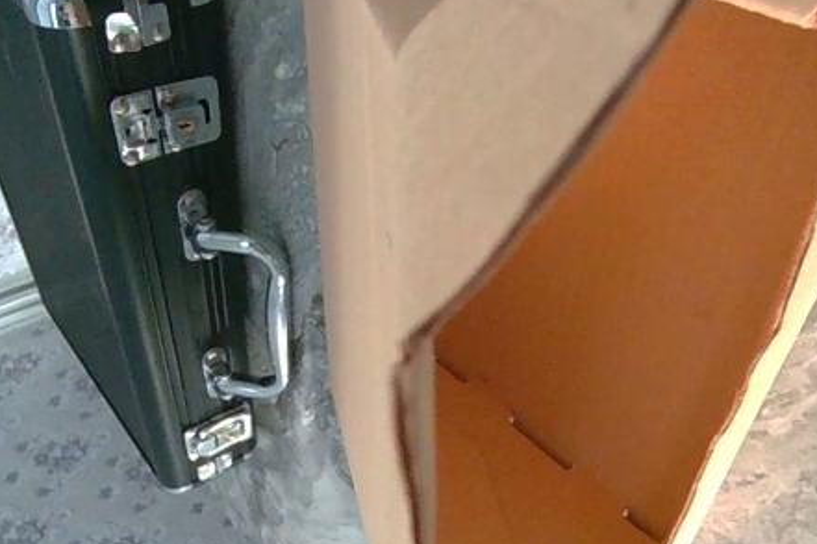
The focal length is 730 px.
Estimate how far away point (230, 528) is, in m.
0.697
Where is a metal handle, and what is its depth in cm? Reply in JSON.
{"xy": [210, 241], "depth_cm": 29.9}
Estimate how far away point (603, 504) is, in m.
0.190
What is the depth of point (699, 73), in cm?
12.3
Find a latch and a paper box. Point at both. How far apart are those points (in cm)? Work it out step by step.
Latch: at (169, 119), depth ≈ 26.2 cm
Paper box: at (554, 276), depth ≈ 17.4 cm
Gap in the image plane ≈ 14.0 cm
Depth gap = 26.2 - 17.4 = 8.8 cm
Straight-line distance = √(gap in the image plane² + depth gap²) = √(14.0² + 8.8²) = 16.5 cm
